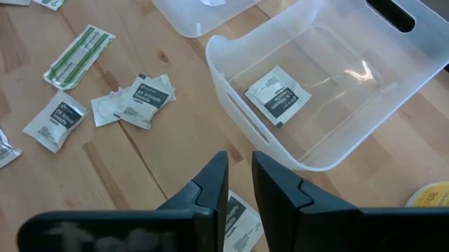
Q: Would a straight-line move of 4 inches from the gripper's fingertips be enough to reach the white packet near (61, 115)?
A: No
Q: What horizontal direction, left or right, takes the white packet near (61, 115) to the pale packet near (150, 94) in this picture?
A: right
